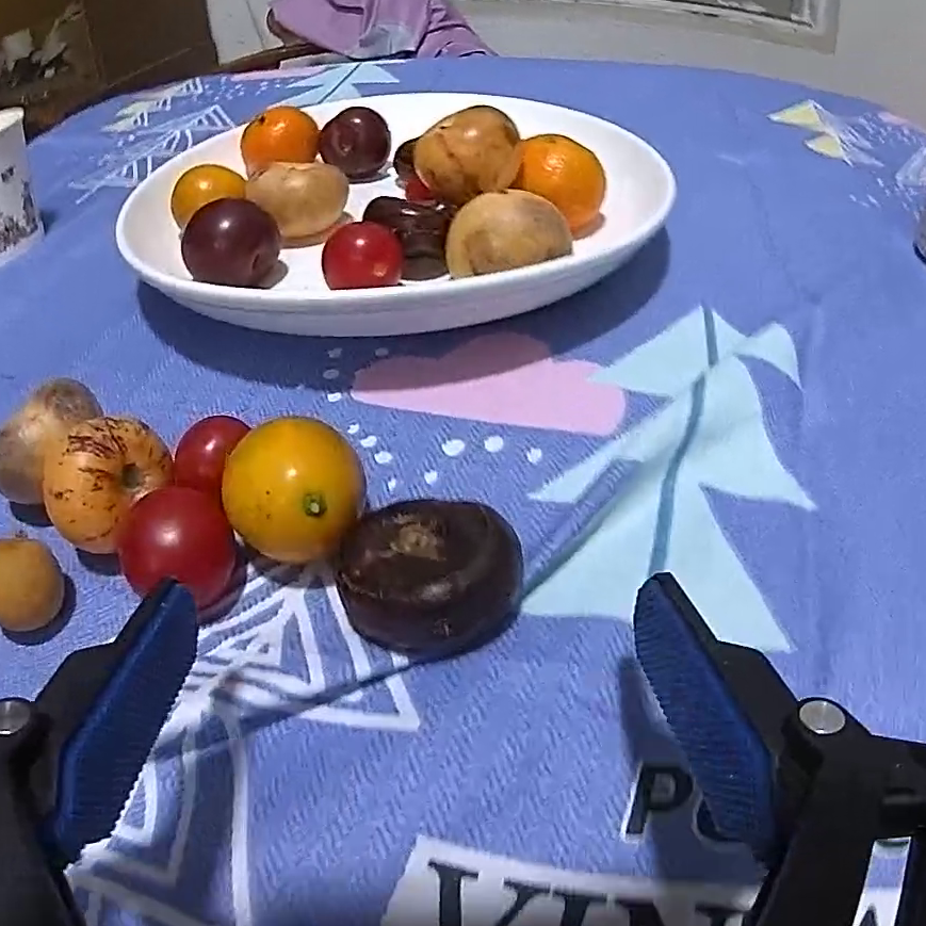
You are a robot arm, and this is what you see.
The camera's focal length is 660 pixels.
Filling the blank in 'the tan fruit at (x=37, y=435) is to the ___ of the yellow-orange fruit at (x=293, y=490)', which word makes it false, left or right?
right
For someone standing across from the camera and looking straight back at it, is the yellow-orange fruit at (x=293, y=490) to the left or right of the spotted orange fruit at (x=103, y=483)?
left
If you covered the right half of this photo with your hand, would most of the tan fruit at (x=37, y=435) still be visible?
yes
